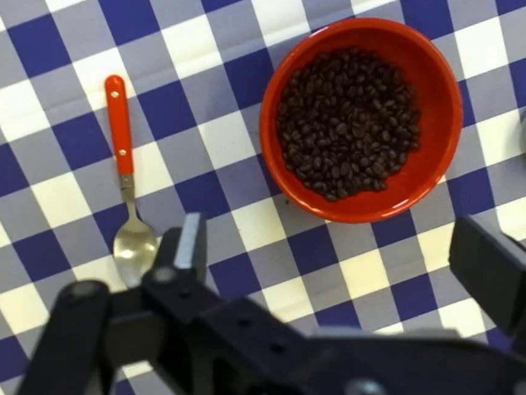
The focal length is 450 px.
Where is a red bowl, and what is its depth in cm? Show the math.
Position in the image: (440, 106)
Opposite edges: (271, 174), (450, 69)
Apparent span = sqrt((450 - 271)^2 + (174 - 69)^2) = 208 px
True span ≈ 16.3 cm
Depth = focal length * true span / apparent span = 450 * 16.3 / 208 = 35.3 cm
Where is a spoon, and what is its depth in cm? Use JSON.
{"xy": [126, 171], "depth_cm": 40.4}
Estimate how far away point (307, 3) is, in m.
0.39
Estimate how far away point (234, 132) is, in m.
0.41
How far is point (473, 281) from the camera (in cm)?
14.5
